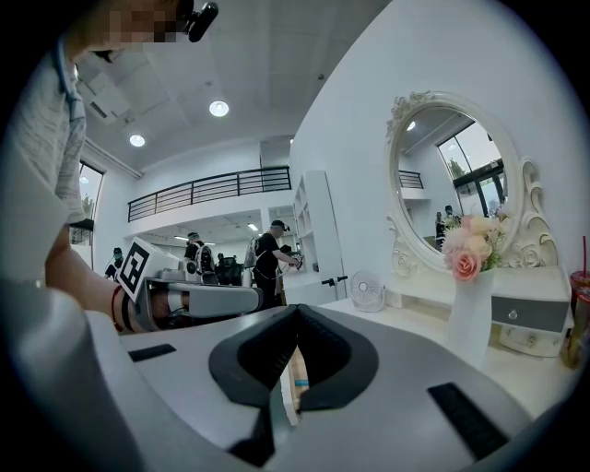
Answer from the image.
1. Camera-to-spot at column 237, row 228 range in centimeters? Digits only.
439.7
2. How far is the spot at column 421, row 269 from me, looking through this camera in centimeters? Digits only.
45.7
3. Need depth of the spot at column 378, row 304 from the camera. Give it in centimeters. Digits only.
50.0
